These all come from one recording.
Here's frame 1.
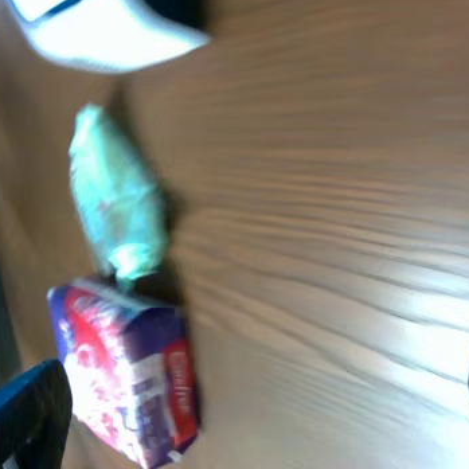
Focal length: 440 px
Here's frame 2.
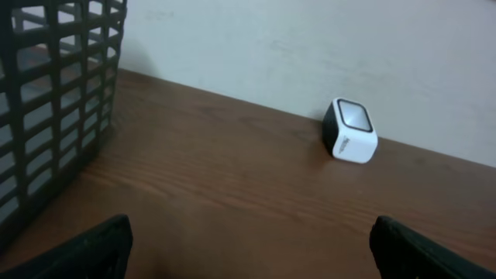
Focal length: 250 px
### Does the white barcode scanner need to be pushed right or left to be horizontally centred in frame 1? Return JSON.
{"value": "right"}

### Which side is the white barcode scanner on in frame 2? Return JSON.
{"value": "right"}

